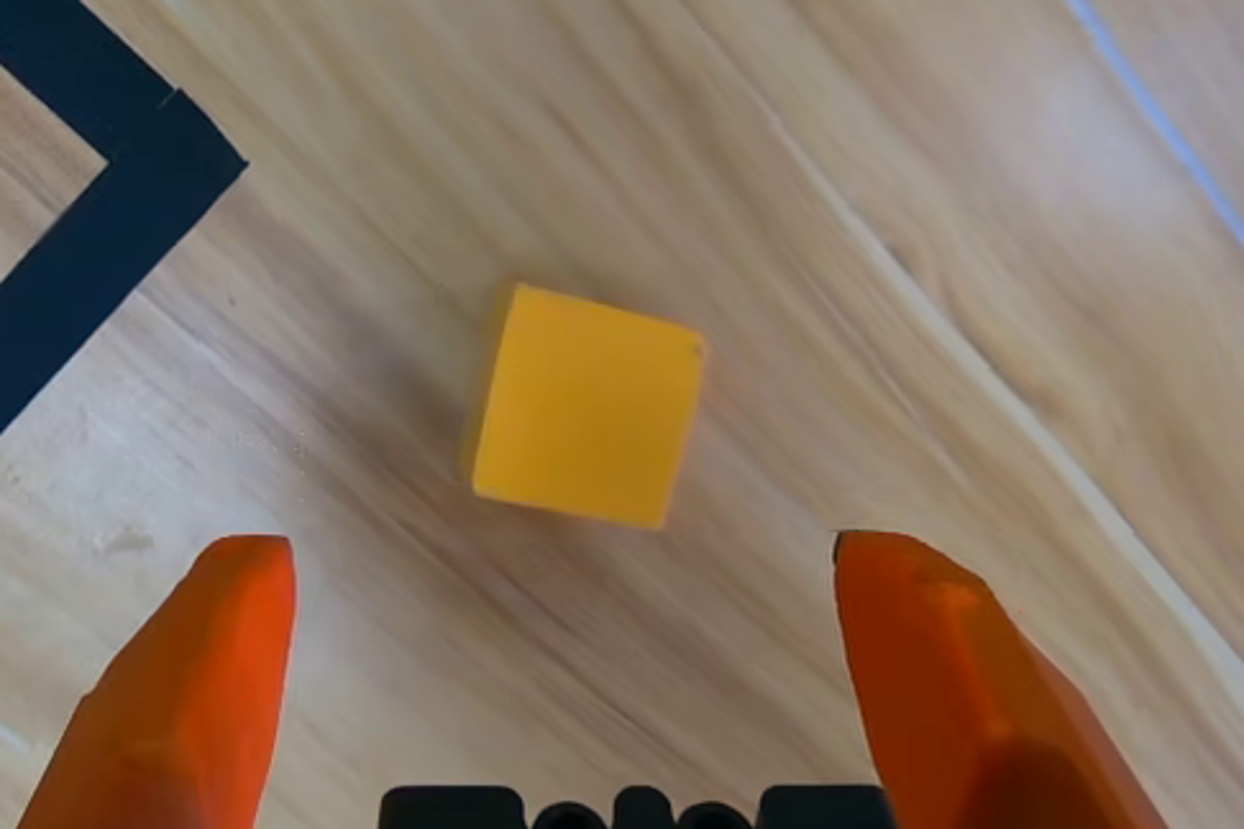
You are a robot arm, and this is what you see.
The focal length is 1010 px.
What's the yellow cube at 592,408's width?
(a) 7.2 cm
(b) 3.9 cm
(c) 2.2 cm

b

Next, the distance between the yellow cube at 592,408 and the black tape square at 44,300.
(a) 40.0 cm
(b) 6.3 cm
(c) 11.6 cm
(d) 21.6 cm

c

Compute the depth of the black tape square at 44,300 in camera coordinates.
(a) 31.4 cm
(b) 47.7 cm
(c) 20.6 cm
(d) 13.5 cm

c

